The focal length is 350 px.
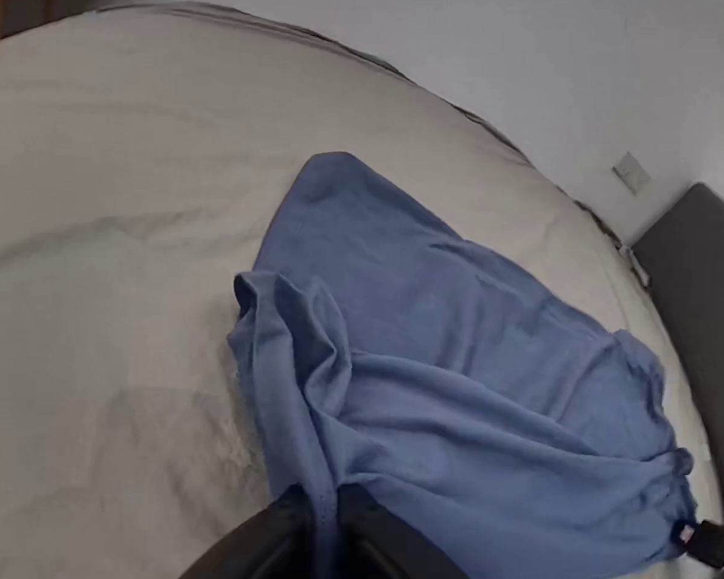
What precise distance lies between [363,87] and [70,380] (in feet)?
2.87

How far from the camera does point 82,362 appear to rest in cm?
13.2

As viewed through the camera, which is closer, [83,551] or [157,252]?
[83,551]

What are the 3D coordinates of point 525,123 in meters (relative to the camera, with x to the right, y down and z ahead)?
(0.564, -0.581, 1.038)

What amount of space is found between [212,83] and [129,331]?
48.5 centimetres

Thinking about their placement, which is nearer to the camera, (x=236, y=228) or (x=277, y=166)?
(x=236, y=228)

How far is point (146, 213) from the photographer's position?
218 millimetres

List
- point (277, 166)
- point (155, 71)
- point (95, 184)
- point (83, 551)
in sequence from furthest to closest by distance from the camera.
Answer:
point (155, 71)
point (277, 166)
point (95, 184)
point (83, 551)

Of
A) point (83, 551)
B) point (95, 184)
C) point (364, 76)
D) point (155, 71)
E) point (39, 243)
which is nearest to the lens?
point (83, 551)

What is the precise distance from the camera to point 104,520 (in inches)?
3.69

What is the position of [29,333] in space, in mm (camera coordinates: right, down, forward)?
(-174, 16, 124)

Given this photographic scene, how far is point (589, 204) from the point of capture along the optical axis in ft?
3.84

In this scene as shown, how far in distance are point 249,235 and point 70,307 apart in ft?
0.44

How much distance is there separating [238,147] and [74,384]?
0.29 meters

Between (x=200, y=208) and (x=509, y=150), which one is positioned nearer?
(x=200, y=208)

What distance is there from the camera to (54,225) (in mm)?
174

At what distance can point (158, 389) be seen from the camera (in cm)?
14.4

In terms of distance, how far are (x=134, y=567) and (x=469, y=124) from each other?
128.4cm

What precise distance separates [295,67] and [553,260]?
2.254 feet

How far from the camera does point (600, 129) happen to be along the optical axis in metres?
0.98

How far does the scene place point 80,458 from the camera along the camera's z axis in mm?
104

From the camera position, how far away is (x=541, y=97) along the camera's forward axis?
96.6 cm

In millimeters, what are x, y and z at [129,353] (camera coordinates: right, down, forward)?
(-118, 29, 148)
